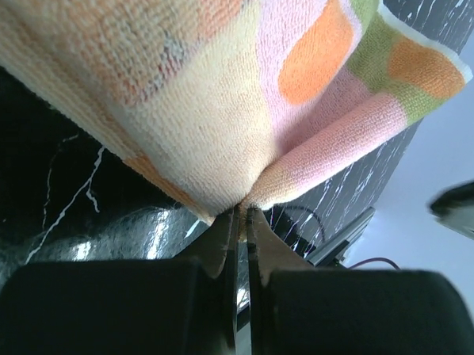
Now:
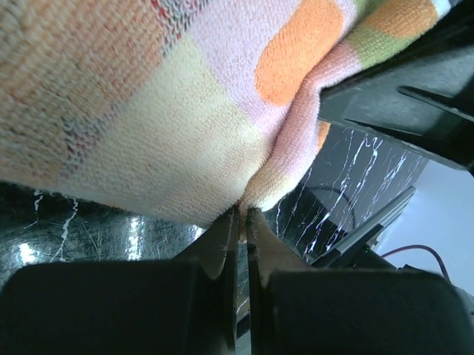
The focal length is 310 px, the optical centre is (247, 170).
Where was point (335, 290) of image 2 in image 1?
on the gripper
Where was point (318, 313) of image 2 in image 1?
on the gripper
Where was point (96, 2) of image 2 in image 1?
out of view
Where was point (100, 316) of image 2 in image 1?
on the gripper
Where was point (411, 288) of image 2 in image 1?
on the gripper
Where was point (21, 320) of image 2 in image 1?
on the gripper
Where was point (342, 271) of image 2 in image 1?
on the gripper
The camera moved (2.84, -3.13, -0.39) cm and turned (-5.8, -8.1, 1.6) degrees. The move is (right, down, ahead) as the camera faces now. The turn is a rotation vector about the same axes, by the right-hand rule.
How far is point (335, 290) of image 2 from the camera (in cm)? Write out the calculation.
Match in image 1: it moves with the camera, so can't triangulate
Depth by eye ≈ 3.2 cm
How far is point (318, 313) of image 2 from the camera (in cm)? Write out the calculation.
Match in image 1: it moves with the camera, so can't triangulate
Depth by eye ≈ 3.0 cm
